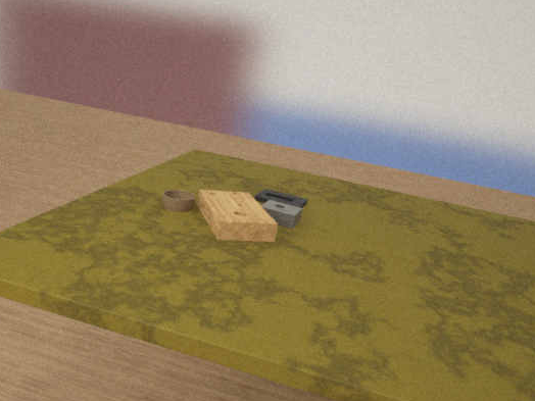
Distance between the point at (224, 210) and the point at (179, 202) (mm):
116
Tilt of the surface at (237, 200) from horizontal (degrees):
0
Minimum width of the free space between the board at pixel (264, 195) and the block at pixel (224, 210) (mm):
79
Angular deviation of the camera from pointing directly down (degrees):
74
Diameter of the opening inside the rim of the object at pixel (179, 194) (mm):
66
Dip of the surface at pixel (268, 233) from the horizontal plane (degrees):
90
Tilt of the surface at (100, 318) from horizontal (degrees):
90
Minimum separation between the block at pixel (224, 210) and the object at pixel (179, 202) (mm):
13
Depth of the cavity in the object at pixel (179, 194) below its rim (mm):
23
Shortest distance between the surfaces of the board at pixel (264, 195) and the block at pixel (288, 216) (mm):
66
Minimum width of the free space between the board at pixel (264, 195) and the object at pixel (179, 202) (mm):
194
